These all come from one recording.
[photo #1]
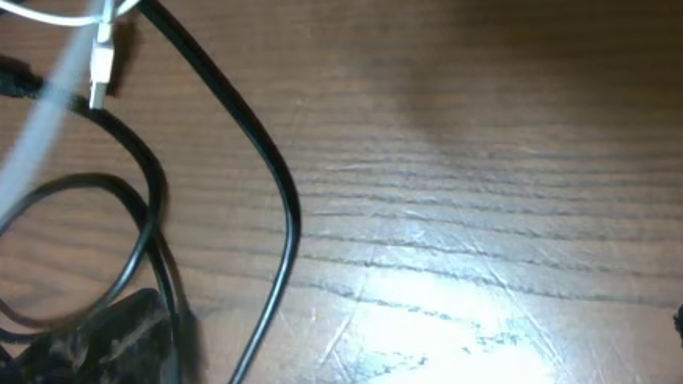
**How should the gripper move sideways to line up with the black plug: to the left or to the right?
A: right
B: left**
B

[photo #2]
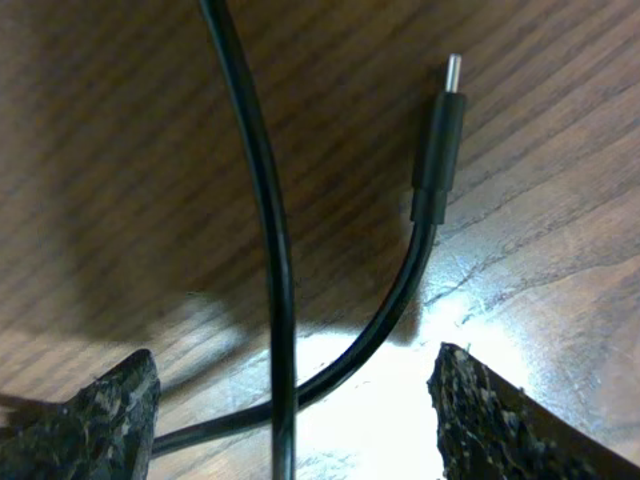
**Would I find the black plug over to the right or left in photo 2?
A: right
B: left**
A

